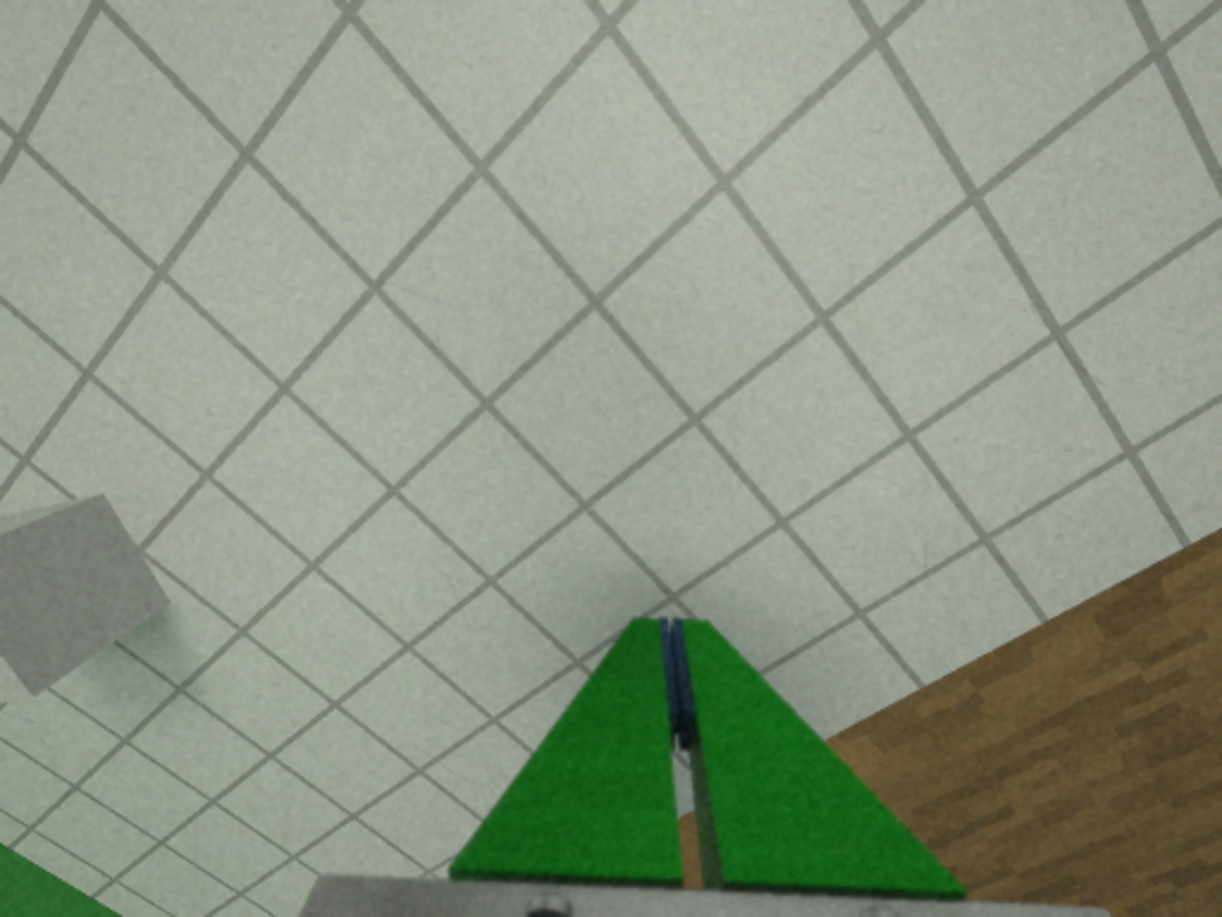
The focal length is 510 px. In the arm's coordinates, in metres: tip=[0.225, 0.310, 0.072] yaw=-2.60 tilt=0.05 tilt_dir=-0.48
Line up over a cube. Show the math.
Cube: pixel (68, 591)
Where the gripper would land: (662, 543)
Offset right in the image ≈ -0.161 m
Offset up in the image ≈ -0.009 m
Image right, in the arm's axes = (cos(yaw), sin(yaw)) = (cos(-2.60), sin(-2.60)) = (-0.857, -0.516)
Image up, in the arm's axes = (-sin(yaw), cos(yaw)) = (0.516, -0.857)
Move = offset right * image right + offset up * image up = -0.161 * (-0.857, -0.516) + (-0.009) * (0.516, -0.857) = (0.133, 0.091) m
Goal = tip + move = (0.225, 0.310) + (0.133, 0.091) = (0.358, 0.401) m
Distance to move = sqrt(0.133^2 + 0.091^2) = 0.161 m
Already lined up (within 0.02 m)? 0.161 >= 0.02, so no
